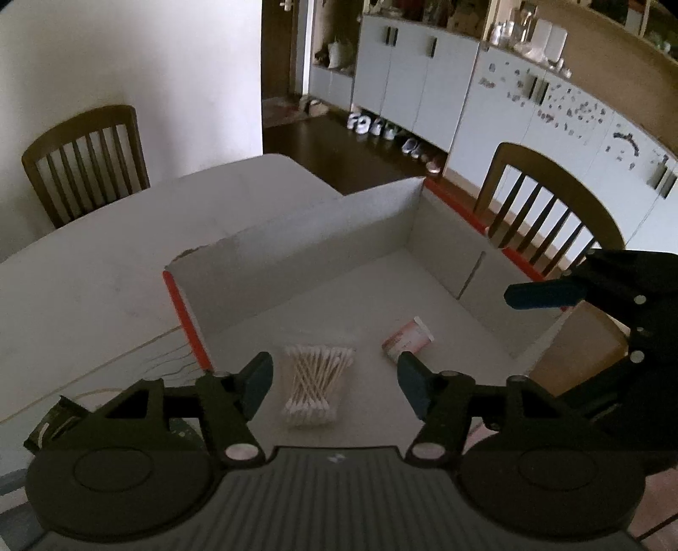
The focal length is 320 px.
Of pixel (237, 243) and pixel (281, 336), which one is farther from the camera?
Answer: Pixel (281, 336).
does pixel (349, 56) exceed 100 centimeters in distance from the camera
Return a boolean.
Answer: True
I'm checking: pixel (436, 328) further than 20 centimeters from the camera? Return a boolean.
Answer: True
